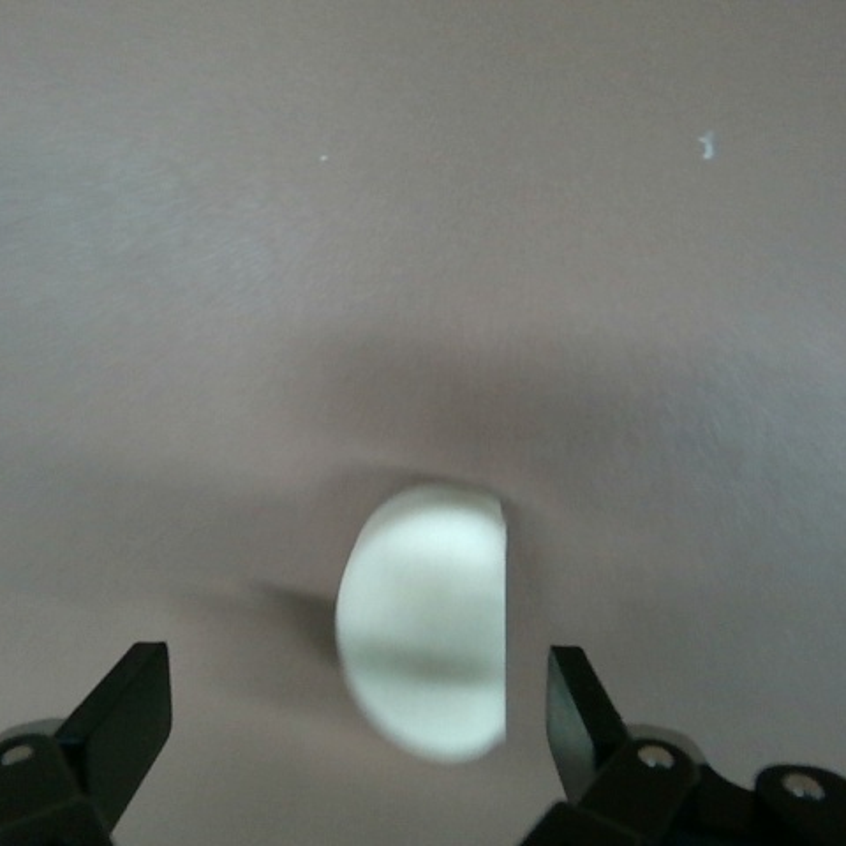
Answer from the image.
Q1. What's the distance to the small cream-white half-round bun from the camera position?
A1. 16.9cm, roughly.

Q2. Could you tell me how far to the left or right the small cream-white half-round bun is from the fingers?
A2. From here, 1.7cm right.

